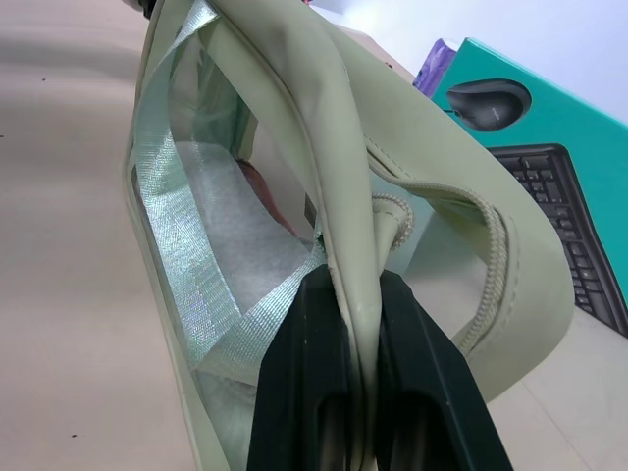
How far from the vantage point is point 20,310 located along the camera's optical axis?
0.189m

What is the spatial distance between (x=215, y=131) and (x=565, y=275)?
0.583 ft

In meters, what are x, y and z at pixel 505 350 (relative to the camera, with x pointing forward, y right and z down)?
(0.083, 0.041, 0.025)

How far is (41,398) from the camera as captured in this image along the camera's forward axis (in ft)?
0.547

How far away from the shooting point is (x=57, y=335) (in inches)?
7.37

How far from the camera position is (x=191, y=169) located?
0.696 ft

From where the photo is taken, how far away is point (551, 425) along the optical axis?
0.883 ft

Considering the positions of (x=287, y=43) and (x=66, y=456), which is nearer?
(x=287, y=43)

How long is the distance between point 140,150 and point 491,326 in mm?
185

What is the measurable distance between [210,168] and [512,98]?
285 millimetres

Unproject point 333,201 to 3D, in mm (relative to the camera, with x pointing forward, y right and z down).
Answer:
(81, 4, -7)

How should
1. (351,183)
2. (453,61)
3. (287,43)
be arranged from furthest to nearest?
(453,61), (287,43), (351,183)

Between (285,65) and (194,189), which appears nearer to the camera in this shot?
(285,65)

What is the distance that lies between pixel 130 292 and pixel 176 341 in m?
0.041

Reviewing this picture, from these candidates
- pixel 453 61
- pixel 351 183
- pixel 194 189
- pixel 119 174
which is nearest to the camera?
pixel 351 183

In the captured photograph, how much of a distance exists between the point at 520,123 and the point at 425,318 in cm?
35.1

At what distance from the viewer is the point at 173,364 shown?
0.645ft

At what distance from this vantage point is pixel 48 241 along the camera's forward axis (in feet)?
0.724

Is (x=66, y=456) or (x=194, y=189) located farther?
(x=194, y=189)

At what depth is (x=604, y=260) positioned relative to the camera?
370 mm

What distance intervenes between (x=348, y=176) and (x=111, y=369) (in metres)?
0.166

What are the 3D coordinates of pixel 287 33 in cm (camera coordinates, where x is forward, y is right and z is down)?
(10.8, -0.7, -5.5)

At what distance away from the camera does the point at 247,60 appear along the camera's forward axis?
0.411 ft
